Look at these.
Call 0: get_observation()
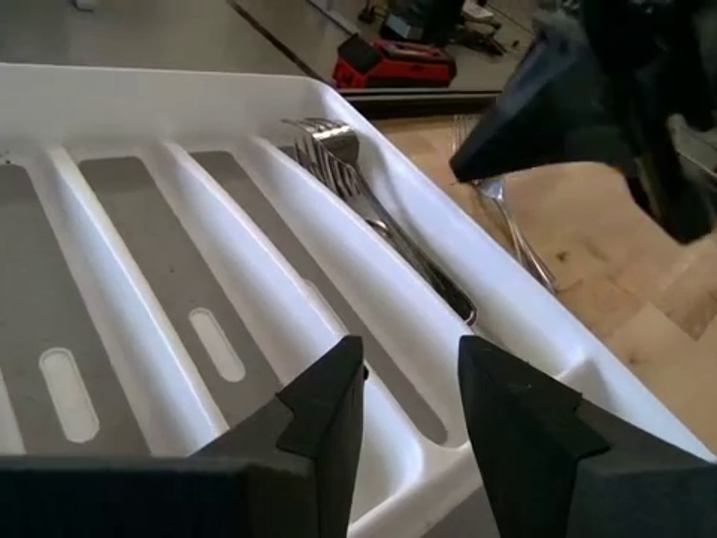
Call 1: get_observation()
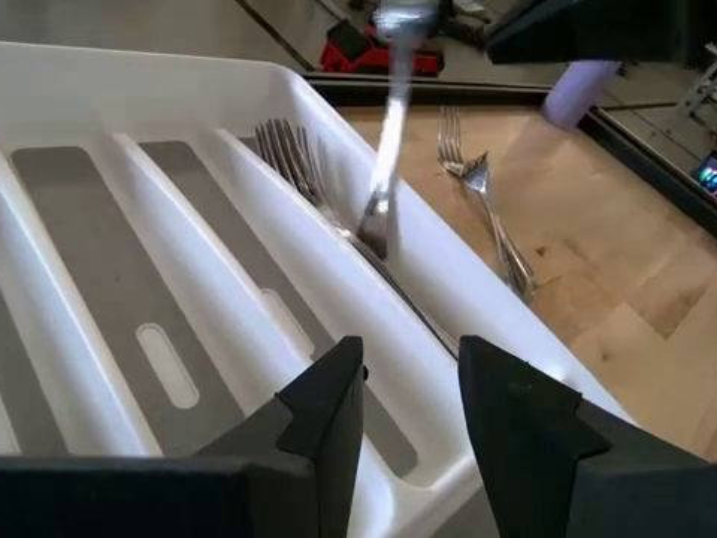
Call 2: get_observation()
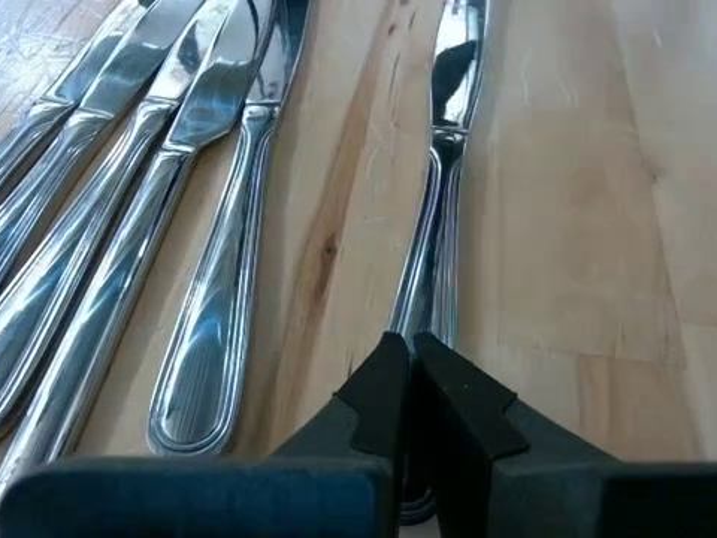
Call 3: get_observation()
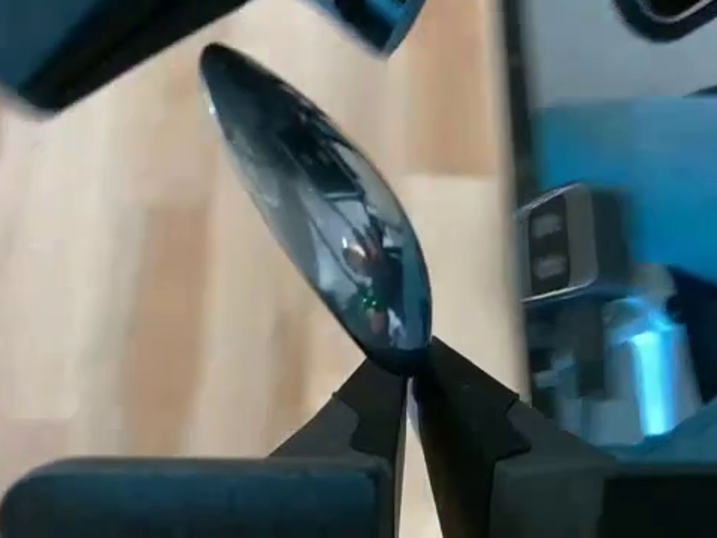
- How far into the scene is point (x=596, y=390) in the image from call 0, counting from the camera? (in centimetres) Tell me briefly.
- 22.7 cm, roughly.
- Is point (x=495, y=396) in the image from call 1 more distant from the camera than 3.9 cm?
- Yes.
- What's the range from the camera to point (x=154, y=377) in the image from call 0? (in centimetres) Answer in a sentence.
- The camera is 20.6 cm from point (x=154, y=377) in the image from call 0.
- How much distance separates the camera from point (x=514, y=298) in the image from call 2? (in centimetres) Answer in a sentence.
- The depth is 15.0 cm.
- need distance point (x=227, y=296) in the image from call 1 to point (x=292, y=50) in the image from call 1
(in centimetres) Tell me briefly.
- About 283.1 cm, straight-line.
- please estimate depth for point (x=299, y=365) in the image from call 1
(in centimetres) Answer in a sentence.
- Point (x=299, y=365) in the image from call 1 sits about 19.3 cm away.
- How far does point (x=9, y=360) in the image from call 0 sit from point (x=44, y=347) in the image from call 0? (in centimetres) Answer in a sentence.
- They're about 1.3 cm apart.
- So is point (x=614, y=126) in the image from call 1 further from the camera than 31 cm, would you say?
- Yes.
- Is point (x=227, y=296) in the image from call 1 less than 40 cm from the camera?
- Yes.
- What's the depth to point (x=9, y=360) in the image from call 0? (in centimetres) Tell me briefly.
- 19.5 cm, roughly.
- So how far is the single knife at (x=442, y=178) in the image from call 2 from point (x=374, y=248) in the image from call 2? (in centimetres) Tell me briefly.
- Around 3.8 cm.
